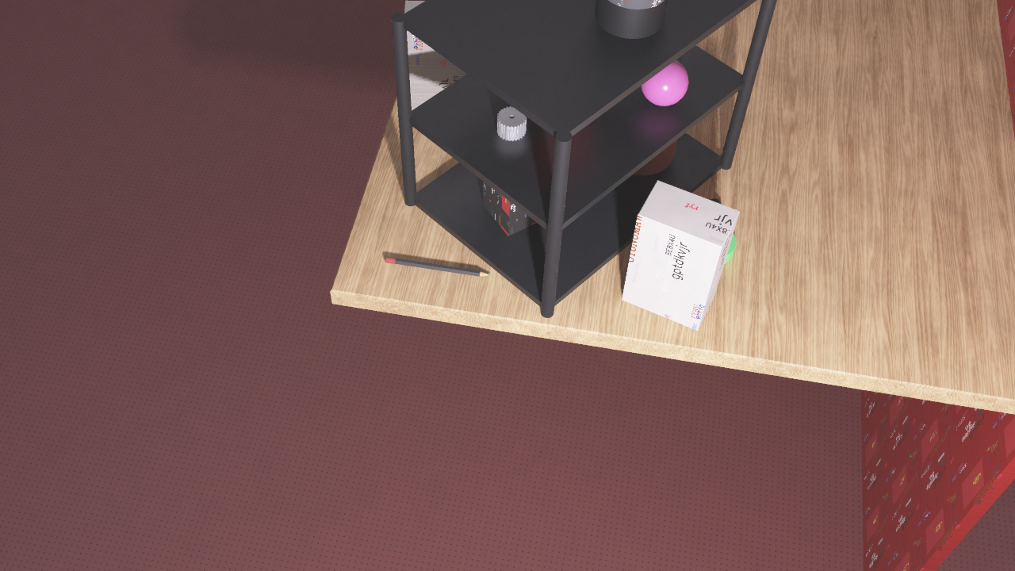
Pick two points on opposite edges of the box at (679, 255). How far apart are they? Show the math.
Real size ≈ 10.5 cm
Endpoints: (633, 238), (721, 272)
Apparent size = sqrt((721 - 633)^2 + (272 - 238)^2) = 94 px
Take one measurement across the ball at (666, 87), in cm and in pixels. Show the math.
Real size ≈ 5.4 cm
Endpoints: (649, 100), (687, 73)
Apparent size = sqrt((687 - 649)^2 + (100 - 73)^2) = 47 px
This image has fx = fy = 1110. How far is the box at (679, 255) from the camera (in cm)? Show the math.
Distance = focal length * real size / apparent size = 1110 * 10.5 / 94 = 124.0 cm
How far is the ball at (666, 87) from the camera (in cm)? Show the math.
Distance = focal length * real size / apparent size = 1110 * 5.4 / 47 = 127.5 cm
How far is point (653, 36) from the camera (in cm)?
119.9
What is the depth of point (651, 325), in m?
1.345
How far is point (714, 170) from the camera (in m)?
1.485
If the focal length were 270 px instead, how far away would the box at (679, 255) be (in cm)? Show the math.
Distance = focal length * real size / apparent size = 270 * 10.5 / 94 = 30.2 cm
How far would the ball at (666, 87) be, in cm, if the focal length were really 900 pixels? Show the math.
Distance = focal length * real size / apparent size = 900 * 5.4 / 47 = 103.4 cm
